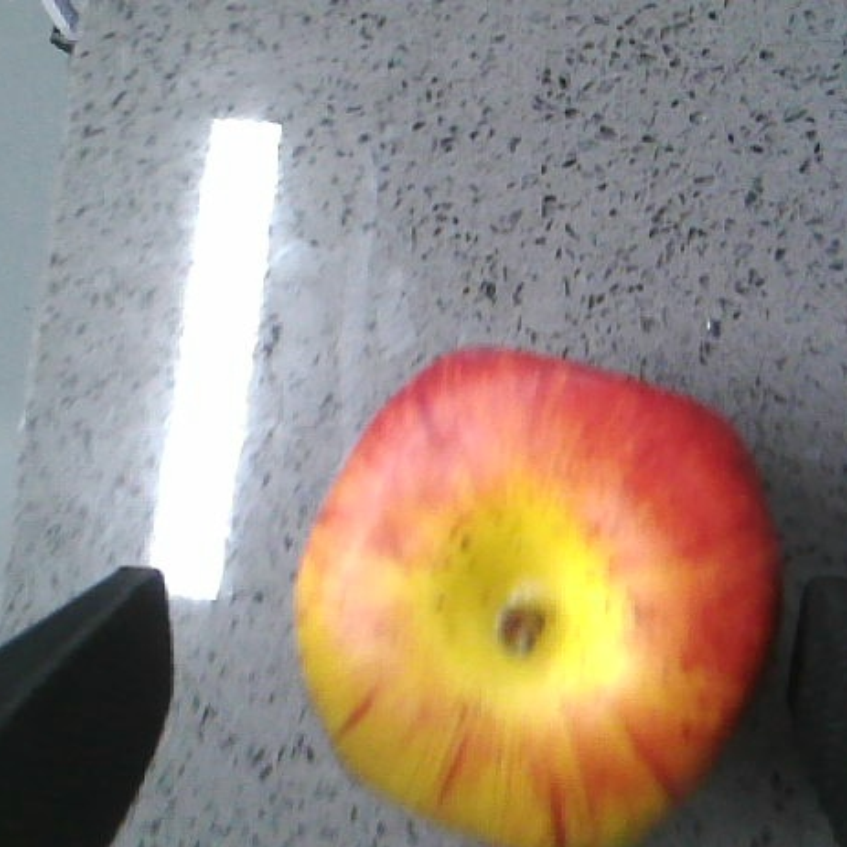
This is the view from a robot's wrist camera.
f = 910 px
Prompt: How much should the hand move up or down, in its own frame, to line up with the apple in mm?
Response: Estimate: 10 millimeters up.

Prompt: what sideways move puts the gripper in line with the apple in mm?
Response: Looks like 6 millimeters right.

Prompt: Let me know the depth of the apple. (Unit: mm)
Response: 115 millimeters.

